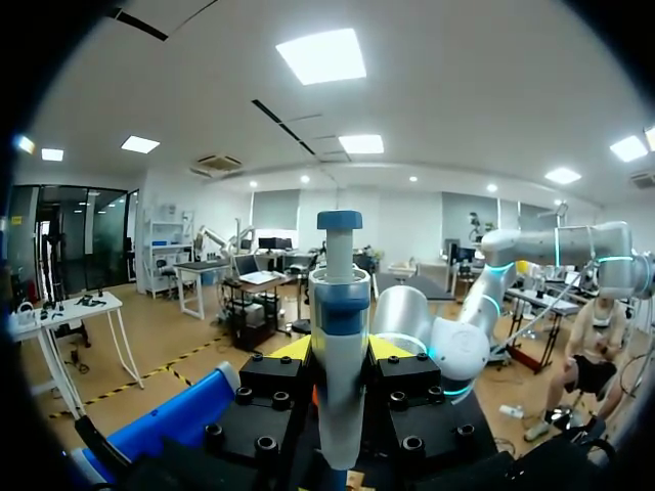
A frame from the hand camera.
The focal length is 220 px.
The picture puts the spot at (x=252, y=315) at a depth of 2.45 m.
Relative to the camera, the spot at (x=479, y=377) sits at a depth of 1.50 m.
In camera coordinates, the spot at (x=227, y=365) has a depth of 0.26 m.
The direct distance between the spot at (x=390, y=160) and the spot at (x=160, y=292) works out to 5.24 m.
